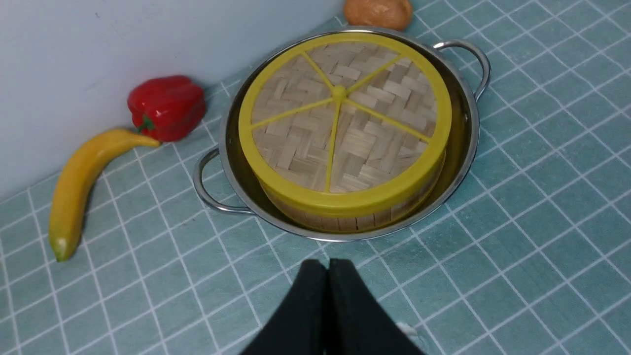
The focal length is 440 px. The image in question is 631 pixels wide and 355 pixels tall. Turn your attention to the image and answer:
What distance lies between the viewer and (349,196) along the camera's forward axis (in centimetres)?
40.7

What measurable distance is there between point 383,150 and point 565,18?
37.6 centimetres

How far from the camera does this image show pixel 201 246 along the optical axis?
1.659 ft

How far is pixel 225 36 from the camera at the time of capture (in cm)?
56.3

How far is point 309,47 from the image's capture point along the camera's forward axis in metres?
0.49

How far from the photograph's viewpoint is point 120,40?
1.623 ft

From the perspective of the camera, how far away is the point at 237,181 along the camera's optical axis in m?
0.46

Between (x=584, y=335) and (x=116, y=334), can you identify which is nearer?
(x=584, y=335)

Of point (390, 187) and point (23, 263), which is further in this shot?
point (23, 263)

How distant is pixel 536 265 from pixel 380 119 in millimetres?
213

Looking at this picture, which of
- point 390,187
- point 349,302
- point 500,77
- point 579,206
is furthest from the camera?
point 500,77

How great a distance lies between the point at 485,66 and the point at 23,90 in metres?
0.51

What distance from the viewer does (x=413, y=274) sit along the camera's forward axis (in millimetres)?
458

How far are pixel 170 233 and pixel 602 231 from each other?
46.3 cm

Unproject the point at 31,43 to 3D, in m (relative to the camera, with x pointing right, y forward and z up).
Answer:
(-0.287, 0.448, 0.140)

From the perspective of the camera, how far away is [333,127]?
1.402 feet

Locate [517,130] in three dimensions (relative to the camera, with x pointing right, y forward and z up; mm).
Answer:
(233, 519, 61)

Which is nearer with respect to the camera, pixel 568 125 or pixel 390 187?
pixel 390 187

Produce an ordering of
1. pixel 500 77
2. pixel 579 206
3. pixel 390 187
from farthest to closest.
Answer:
pixel 500 77 > pixel 579 206 > pixel 390 187

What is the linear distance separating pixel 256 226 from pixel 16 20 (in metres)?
0.31

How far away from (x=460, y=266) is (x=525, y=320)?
75 millimetres

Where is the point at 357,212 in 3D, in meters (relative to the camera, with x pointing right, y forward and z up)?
(0.037, 0.412, -0.027)

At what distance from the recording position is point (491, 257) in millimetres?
455
